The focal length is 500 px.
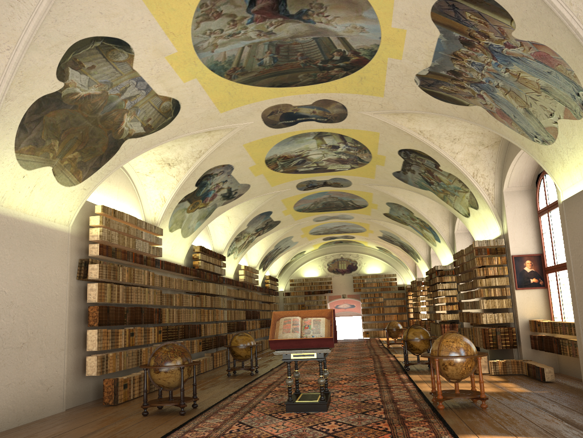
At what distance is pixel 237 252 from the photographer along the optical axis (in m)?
26.5

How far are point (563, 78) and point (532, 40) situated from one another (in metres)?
0.86

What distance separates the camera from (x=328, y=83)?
40.8 ft

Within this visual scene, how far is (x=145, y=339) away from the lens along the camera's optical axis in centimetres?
1442

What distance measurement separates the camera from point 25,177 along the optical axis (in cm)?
1009

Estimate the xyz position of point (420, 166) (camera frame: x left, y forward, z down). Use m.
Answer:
(-4.31, 16.86, -2.10)

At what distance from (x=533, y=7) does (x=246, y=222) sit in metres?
17.6

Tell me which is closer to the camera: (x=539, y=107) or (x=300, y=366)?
(x=539, y=107)

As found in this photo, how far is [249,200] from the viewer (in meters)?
22.3

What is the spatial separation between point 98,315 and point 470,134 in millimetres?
10904

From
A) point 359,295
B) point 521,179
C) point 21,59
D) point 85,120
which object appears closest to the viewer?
point 21,59

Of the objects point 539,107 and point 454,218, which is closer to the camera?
point 539,107

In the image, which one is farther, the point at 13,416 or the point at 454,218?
the point at 454,218

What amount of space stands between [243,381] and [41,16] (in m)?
11.1

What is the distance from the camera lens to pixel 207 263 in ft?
71.2

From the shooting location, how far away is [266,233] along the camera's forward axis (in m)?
28.0

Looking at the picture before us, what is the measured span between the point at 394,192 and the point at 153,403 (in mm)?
14672

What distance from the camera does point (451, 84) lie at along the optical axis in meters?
10.9

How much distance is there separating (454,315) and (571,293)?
463 inches

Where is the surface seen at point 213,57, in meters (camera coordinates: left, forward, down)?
(1.66, 10.71, -3.64)

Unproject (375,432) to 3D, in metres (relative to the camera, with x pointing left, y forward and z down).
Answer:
(-1.30, 7.81, 3.14)

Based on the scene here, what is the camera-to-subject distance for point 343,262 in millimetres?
40948

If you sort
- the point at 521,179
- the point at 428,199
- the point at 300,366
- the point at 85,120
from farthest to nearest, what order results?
the point at 428,199 > the point at 300,366 > the point at 521,179 > the point at 85,120
